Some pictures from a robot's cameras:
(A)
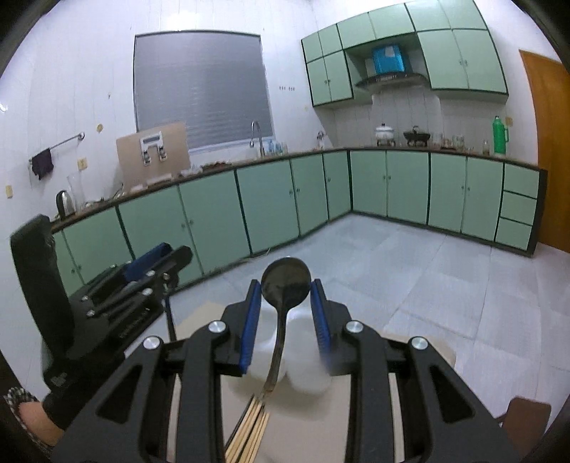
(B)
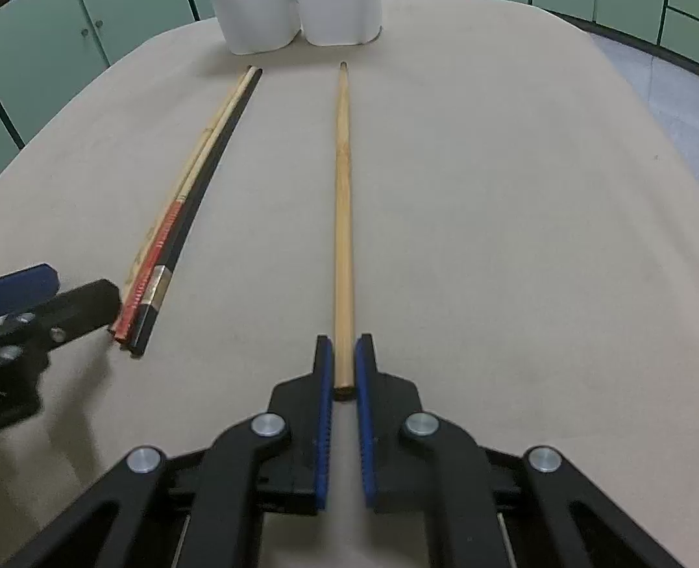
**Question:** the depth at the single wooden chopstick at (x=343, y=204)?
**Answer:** 0.17 meters

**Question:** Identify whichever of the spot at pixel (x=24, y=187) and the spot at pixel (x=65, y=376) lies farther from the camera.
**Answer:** the spot at pixel (x=24, y=187)

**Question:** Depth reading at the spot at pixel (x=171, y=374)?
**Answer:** 0.14 meters

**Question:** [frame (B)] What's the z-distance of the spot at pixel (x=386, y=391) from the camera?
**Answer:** 0.10 meters

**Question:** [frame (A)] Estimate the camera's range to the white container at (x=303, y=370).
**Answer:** 0.25 meters

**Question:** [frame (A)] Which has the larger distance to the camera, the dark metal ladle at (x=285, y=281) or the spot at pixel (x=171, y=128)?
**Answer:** the spot at pixel (x=171, y=128)

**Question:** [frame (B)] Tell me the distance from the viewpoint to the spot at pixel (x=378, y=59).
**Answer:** 0.26 meters

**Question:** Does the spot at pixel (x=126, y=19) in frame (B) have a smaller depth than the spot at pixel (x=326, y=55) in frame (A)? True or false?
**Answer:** true

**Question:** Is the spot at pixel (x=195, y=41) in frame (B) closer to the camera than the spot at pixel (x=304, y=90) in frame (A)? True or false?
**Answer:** true

